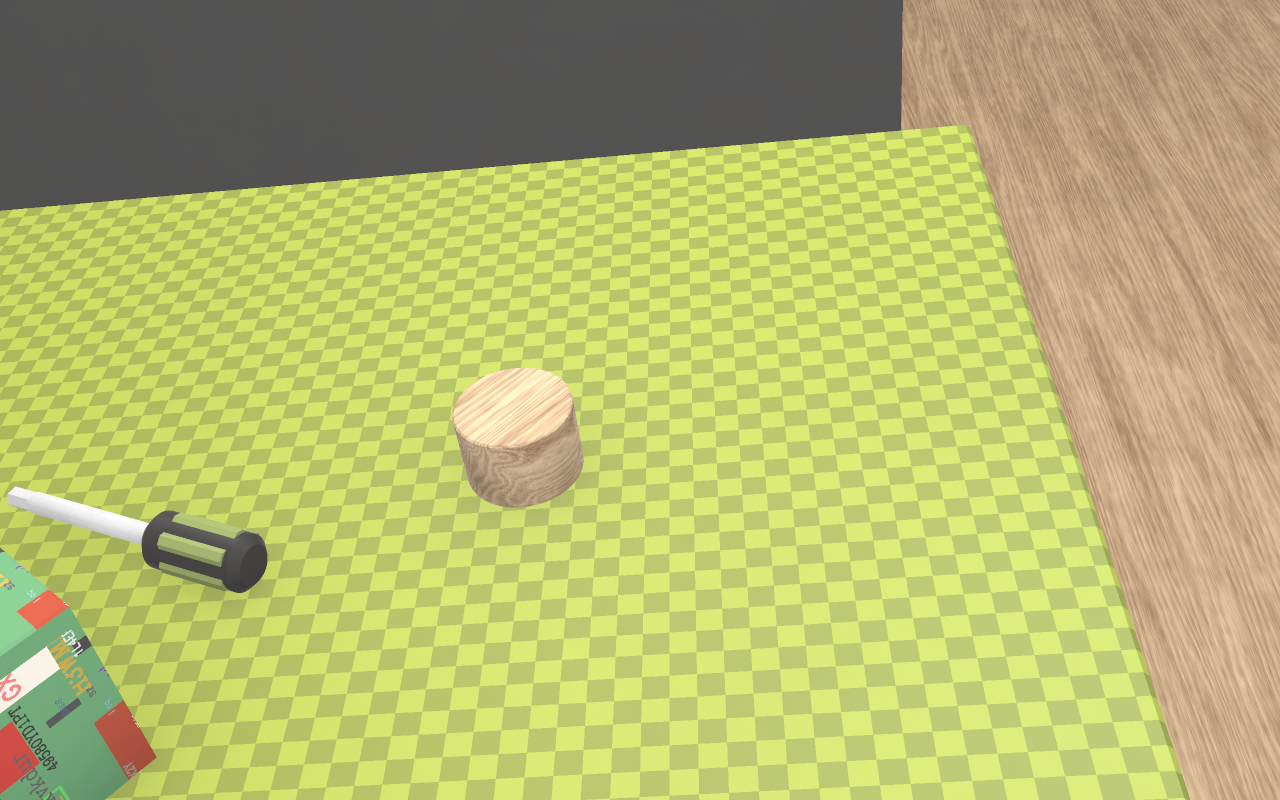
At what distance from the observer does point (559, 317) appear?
1.795ft

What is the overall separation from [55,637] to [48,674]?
11 millimetres

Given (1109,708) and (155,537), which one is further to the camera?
(155,537)

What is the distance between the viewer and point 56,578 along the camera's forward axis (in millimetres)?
467

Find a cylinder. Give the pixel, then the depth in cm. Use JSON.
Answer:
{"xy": [518, 437], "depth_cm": 45.1}

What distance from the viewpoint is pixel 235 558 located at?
0.439m

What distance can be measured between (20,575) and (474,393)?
15.7cm

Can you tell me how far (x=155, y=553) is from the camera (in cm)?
44.9

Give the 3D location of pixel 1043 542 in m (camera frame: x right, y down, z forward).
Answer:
(0.126, 0.045, 0.430)

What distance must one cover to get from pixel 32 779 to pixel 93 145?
2.369 ft

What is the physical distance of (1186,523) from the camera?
1.524 metres

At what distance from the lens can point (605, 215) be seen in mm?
600

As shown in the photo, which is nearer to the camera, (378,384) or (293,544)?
(293,544)

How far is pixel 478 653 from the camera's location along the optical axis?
421 millimetres

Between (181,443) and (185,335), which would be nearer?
(181,443)

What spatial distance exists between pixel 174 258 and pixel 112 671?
0.237 metres

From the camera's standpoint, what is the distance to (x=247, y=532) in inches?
17.58

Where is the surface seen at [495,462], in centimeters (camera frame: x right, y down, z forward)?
(-4.8, 2.1, 45.4)
